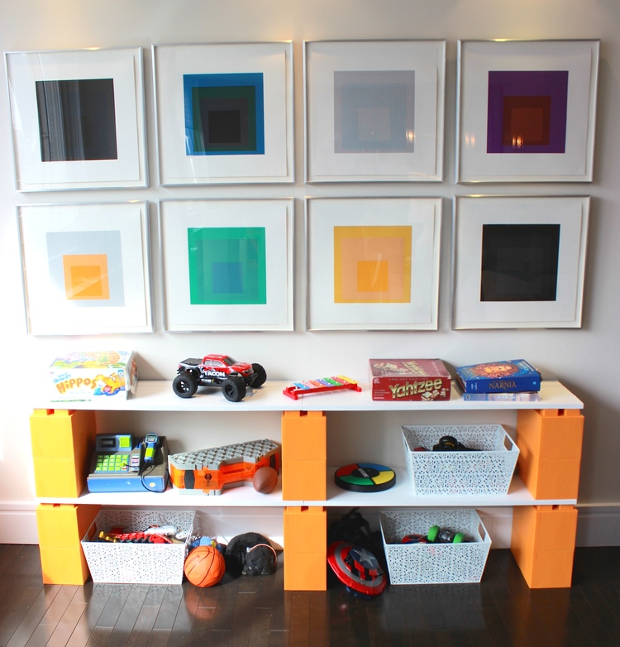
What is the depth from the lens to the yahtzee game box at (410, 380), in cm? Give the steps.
Edge pixels: (372, 380), (451, 380)
Real size across the view ~ 28.2 cm
Size in the image = 451 - 372 = 79 px
Focal length ~ 600 px
Depth = focal length * real size / size in the image = 600 * 28.2 / 79 = 214.2 cm
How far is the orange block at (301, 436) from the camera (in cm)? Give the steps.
Edge pixels: (303, 411), (303, 460)
Real size across the view ~ 17.2 cm
Size in the image = 460 - 411 = 49 px
Depth = focal length * real size / size in the image = 600 * 17.2 / 49 = 210.6 cm
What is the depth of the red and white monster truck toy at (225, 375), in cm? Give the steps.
Edge pixels: (177, 372), (266, 380)
Real size across the view ~ 32.9 cm
Size in the image = sqrt((266 - 177)**2 + (380 - 372)**2) = 89 px
Depth = focal length * real size / size in the image = 600 * 32.9 / 89 = 221.8 cm
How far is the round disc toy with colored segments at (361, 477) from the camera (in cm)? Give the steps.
Edge pixels: (334, 477), (395, 477)
Real size across the view ~ 23.6 cm
Size in the image = 395 - 334 = 61 px
Depth = focal length * real size / size in the image = 600 * 23.6 / 61 = 232.1 cm
